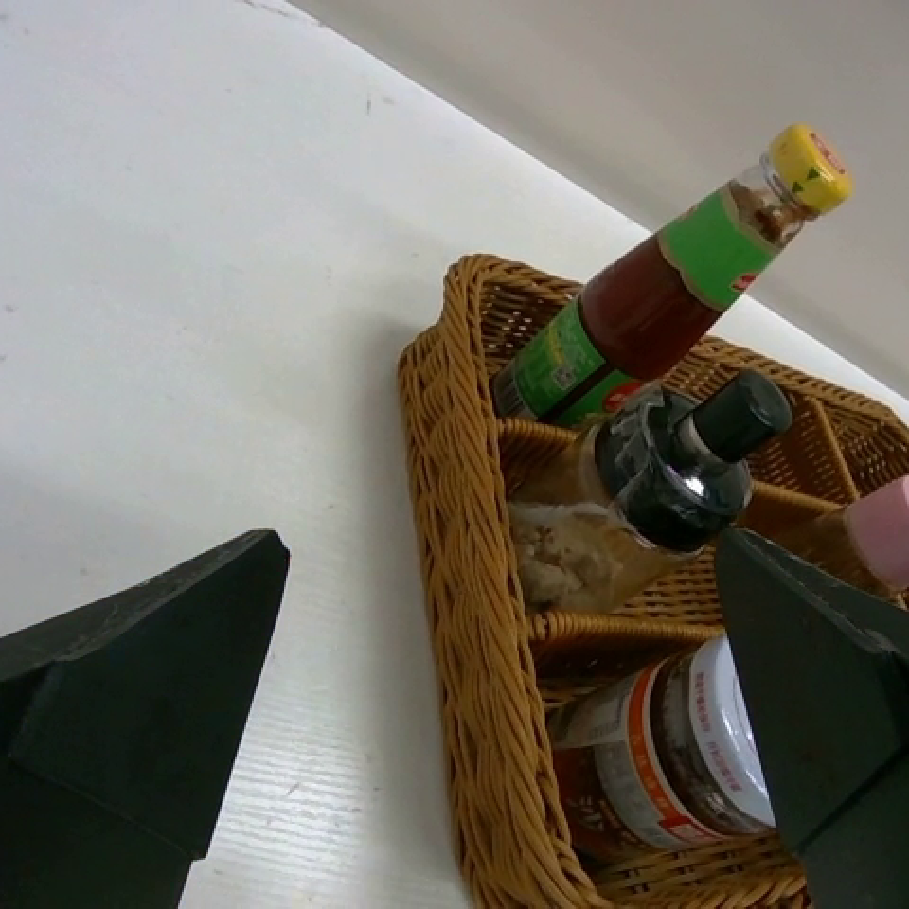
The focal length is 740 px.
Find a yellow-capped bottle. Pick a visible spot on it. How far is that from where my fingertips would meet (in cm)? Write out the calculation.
Where the fingertips would meet: at (496, 547), depth ≈ 14.9 cm
Yellow-capped bottle: at (654, 302), depth ≈ 29.2 cm
Forward = object depth − fingertip depth = 29.2 − 14.9 = 14.3 cm
Right of the fingertips ≈ 5.8 cm
Down from the fingertips ≈ -8.1 cm
Total distance = √(forward² + right² + down²) = √(14.3² + 5.8² + (-8.1)²) = 17.4 cm
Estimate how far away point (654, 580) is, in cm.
28.1
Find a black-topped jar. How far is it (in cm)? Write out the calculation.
Position in the image: (644, 487)
Edges: (602, 422), (692, 558)
Size in pixels = √((692 − 602)² + (558 − 422)²) = 163 px
True size ≈ 5.9 cm
Distance = focal length × true size / size in pixels = 740 × 5.9 / 163 = 26.8 cm
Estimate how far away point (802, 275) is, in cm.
68.2
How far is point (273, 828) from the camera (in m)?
0.234
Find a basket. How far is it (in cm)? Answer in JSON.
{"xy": [510, 663], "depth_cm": 24.0}
